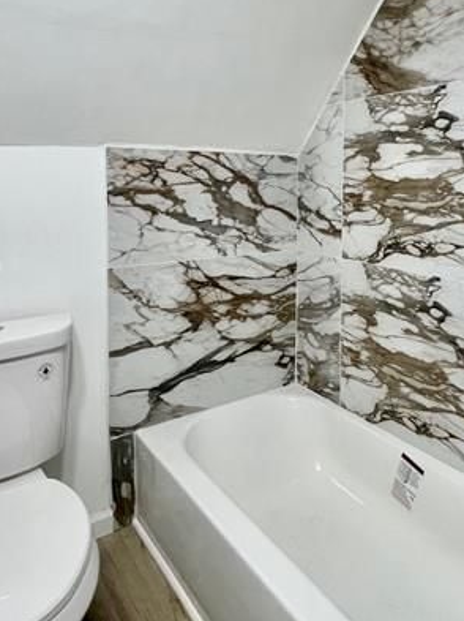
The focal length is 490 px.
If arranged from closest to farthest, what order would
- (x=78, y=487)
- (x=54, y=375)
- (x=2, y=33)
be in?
(x=2, y=33), (x=54, y=375), (x=78, y=487)

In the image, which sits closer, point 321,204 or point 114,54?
point 114,54

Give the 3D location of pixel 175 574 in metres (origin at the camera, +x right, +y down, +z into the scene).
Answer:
(-0.17, 0.84, 1.84)

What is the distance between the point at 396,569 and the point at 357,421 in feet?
1.61

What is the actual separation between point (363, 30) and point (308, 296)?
1.12 m

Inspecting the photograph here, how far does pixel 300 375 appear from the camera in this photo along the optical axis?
2356 mm

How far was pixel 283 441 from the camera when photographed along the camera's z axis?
220 cm

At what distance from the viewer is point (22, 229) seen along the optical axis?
1647mm

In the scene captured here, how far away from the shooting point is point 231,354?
7.15 feet

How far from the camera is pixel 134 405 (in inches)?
79.6

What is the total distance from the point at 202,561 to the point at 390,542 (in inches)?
25.7

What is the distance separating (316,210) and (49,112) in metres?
1.10

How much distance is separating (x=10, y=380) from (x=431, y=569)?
143 centimetres

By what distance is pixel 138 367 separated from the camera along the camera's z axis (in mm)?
1988

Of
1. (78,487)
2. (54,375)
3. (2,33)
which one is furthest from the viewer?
(78,487)

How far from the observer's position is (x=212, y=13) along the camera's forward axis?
138 centimetres

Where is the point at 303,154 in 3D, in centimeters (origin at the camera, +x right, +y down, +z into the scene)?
(32, -71, 205)

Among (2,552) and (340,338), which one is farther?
(340,338)

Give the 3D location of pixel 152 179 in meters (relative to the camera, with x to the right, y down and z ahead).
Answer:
(-0.30, -0.51, 1.81)

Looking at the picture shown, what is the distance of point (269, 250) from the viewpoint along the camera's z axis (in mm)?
2129

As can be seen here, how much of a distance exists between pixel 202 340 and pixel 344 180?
88cm

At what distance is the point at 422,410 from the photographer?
1.75 m

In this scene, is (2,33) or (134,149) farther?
(134,149)
